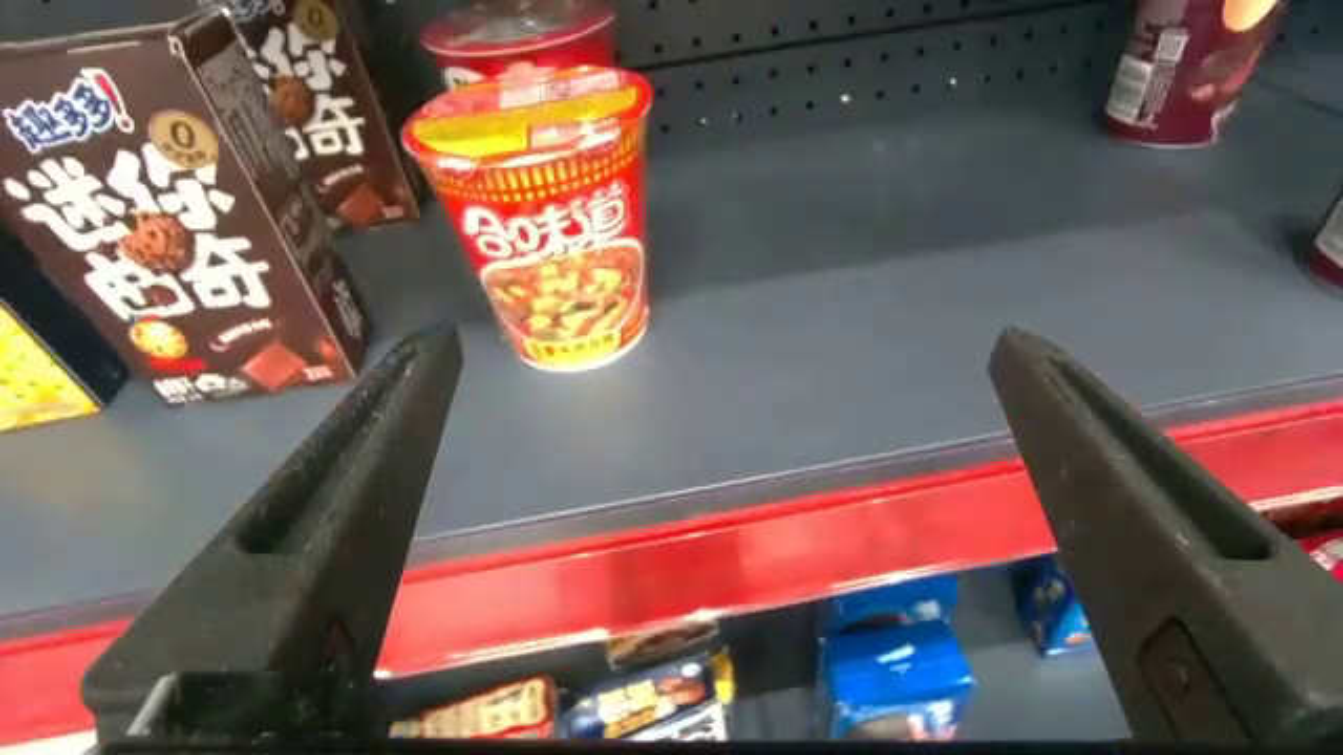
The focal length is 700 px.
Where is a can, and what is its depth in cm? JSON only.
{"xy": [525, 145], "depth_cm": 22.7}
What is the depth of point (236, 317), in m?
0.276
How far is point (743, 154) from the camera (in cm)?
45.0
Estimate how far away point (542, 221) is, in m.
0.240
